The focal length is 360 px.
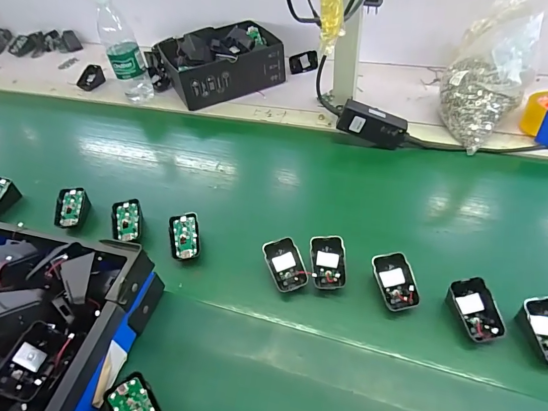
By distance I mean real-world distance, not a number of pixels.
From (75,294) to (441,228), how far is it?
0.583 metres

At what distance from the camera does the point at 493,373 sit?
40.1 cm

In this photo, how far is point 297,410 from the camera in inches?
15.20

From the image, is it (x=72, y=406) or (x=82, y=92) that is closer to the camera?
(x=72, y=406)

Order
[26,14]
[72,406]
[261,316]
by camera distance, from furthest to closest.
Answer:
1. [26,14]
2. [261,316]
3. [72,406]

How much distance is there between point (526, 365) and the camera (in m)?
0.402

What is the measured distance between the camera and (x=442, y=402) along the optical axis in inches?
14.77

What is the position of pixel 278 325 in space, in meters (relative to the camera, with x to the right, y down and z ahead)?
(0.005, 0.150, 0.449)

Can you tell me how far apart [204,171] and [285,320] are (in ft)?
1.064

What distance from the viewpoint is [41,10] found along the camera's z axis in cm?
118.1

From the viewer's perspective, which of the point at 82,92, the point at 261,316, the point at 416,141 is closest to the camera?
the point at 261,316

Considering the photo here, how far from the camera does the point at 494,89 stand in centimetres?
61.2

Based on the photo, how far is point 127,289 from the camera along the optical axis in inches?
15.91

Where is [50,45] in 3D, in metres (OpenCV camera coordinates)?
(-0.686, -0.491, 1.106)

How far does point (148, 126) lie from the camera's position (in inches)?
37.40

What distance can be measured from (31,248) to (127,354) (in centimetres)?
19.2

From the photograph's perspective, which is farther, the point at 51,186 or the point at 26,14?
the point at 26,14

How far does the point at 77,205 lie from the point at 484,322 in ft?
2.009

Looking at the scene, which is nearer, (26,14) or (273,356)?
(273,356)

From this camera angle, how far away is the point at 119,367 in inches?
16.43

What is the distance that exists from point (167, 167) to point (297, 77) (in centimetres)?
39.2

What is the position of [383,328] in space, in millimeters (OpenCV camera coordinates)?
(135, 152, 443)

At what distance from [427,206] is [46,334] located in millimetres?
608
